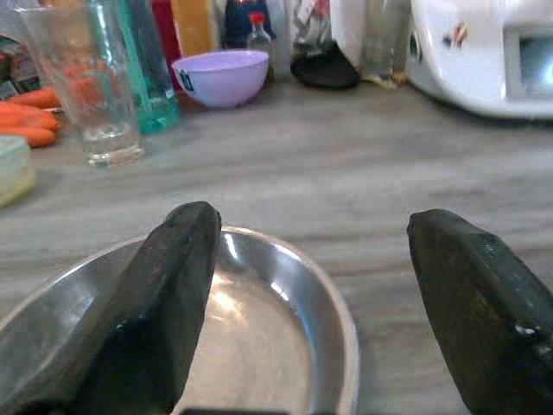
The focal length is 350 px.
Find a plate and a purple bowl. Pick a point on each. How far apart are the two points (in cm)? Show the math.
Plate: pixel (277, 350), depth: about 16.4 cm
Purple bowl: pixel (223, 79), depth: about 46.5 cm
Gap in the image plane: about 24.1 cm
Depth gap = 46.5 - 16.4 = 30.1 cm
Straight-line distance = sqrt(gap in the image plane^2 + depth gap^2) = sqrt(24.1^2 + 30.1^2) = 38.6 cm
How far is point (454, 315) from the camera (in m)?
0.075
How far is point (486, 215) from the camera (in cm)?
24.1
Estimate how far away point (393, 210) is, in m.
0.255
